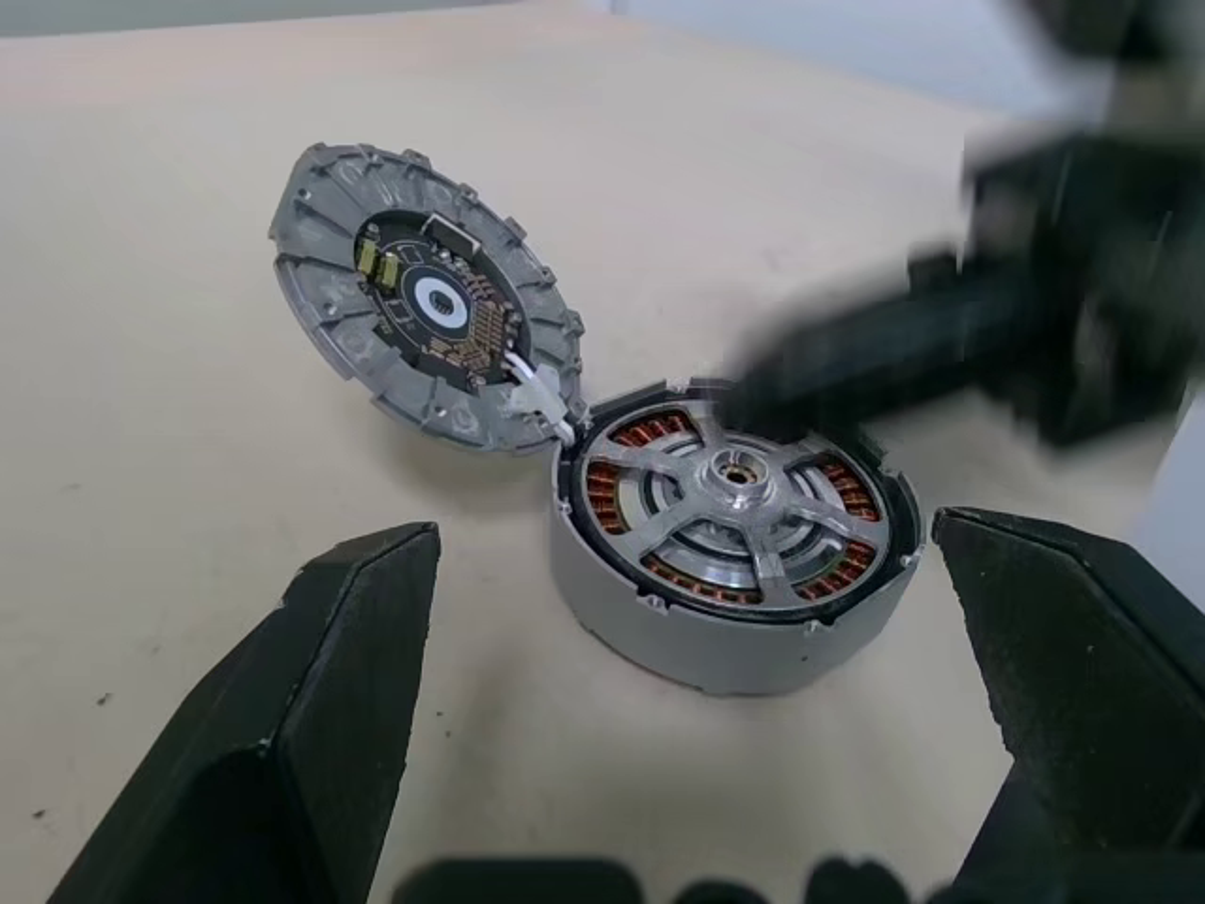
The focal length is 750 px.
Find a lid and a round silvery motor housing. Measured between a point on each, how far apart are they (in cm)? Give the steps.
Lid: at (417, 290), depth ≈ 17.8 cm
Round silvery motor housing: at (739, 564), depth ≈ 16.6 cm
Difference across the image ≈ 9.9 cm
Depth difference = 17.8 − 16.6 = 1.2 cm
Distance = √(difference across the image² + depth difference²) = √(9.9² + 1.2²) = 10.0 cm
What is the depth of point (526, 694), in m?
0.158
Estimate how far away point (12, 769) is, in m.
0.134
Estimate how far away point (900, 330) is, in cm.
15.0
